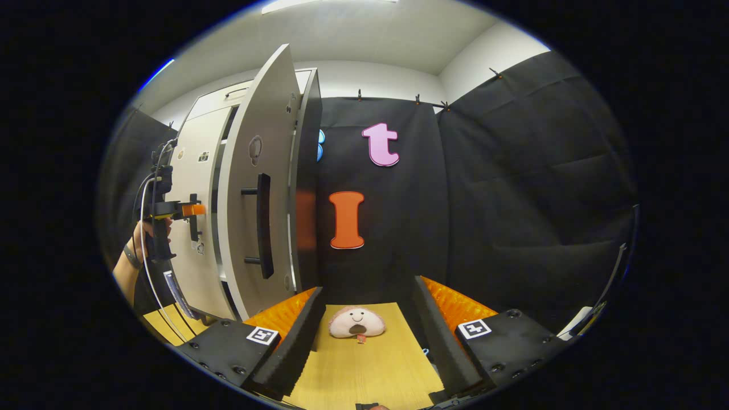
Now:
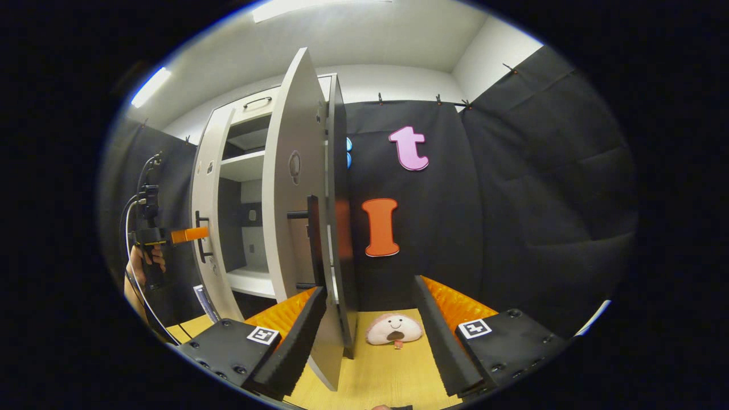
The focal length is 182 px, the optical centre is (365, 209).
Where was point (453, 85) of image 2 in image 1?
[437, 86]
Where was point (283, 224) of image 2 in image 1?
[236, 200]
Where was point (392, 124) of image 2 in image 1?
[367, 120]
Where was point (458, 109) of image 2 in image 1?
[435, 110]
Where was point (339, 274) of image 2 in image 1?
[297, 262]
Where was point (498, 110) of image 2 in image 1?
[475, 113]
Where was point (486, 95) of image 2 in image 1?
[465, 98]
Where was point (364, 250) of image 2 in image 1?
[329, 242]
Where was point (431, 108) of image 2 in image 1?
[409, 107]
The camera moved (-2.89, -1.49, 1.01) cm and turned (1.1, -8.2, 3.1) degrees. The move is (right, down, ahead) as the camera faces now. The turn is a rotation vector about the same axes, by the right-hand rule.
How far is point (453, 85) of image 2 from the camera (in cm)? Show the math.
In image 1: (437, 86)
Lens distortion: too large to triangulate
Estimated depth ≈ 100.9 cm
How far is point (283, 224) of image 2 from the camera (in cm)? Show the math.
In image 1: (236, 200)
Lens distortion: too large to triangulate
Estimated depth ≈ 14.7 cm
